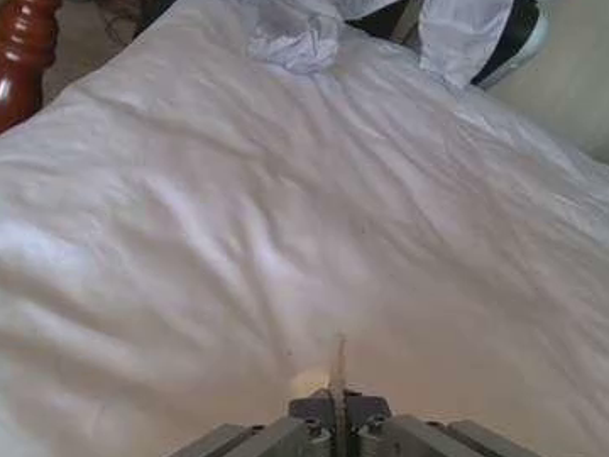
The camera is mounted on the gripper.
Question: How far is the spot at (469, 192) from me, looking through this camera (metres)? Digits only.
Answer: 0.823

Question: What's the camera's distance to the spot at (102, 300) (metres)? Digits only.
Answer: 0.369

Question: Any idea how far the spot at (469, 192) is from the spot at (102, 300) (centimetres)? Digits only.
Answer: 55.9

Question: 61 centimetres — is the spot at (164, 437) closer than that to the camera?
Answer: Yes.

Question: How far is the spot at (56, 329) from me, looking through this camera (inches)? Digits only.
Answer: 13.2

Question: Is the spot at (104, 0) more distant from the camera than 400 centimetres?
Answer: No.

